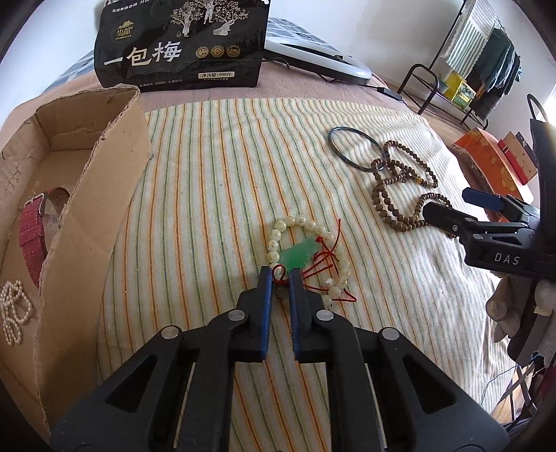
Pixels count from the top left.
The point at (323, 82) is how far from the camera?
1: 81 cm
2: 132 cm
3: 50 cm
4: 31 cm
4: 31 cm
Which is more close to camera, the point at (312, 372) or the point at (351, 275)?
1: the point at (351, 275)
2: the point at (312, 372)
2: the point at (312, 372)
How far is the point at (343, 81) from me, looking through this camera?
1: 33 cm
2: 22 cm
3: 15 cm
1: 33 cm
